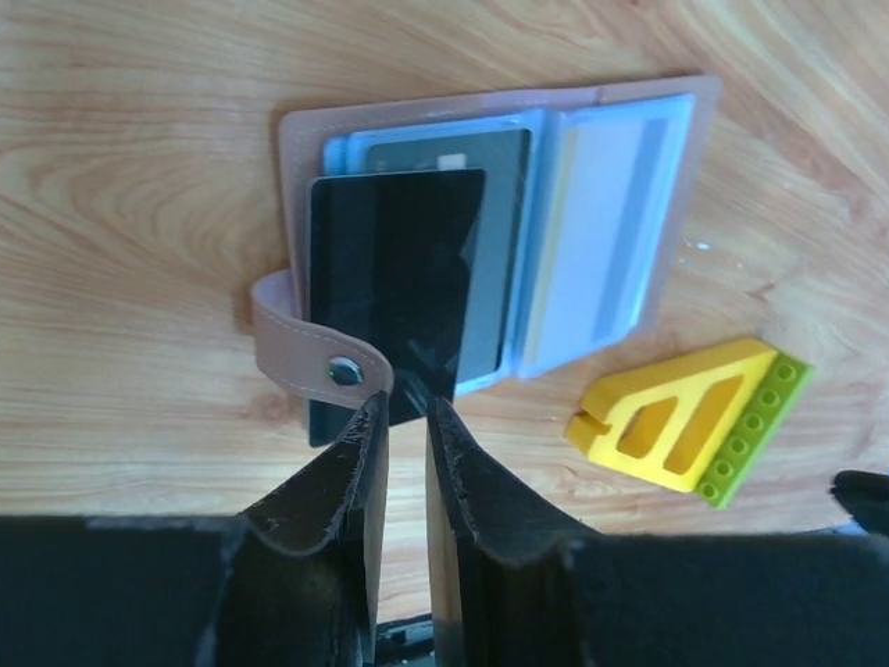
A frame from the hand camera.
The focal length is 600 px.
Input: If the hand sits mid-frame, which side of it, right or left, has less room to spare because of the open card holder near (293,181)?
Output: Left.
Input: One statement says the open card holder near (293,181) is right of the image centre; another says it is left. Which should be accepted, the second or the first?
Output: The second.
